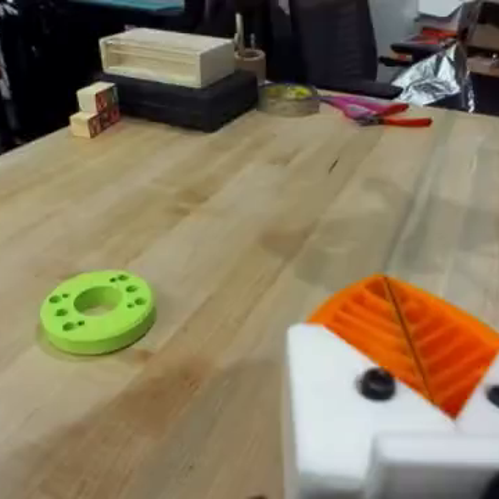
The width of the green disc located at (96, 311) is 8.5cm.
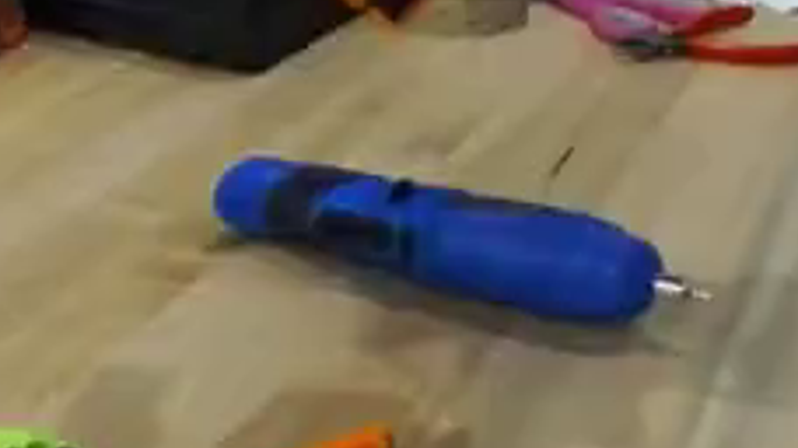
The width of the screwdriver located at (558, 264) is 4.2cm.
